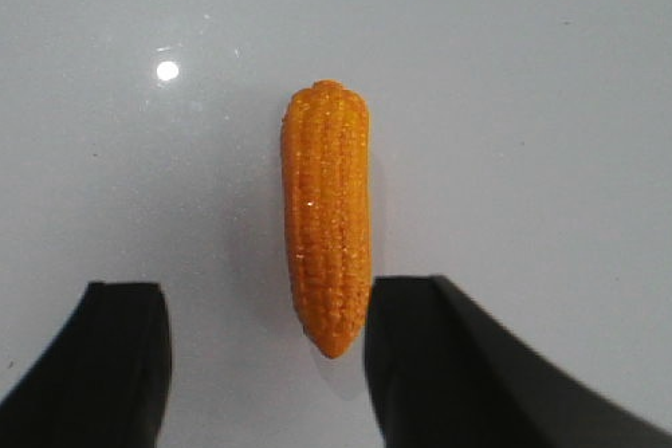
Prompt: For my lab report, what is the width of the corn (m)? Answer in a sentence.
Response: I'd put it at 0.039 m.

Prompt: longest dimension the corn
(Unit: m) Answer in a sentence.
Response: It's 0.137 m long.

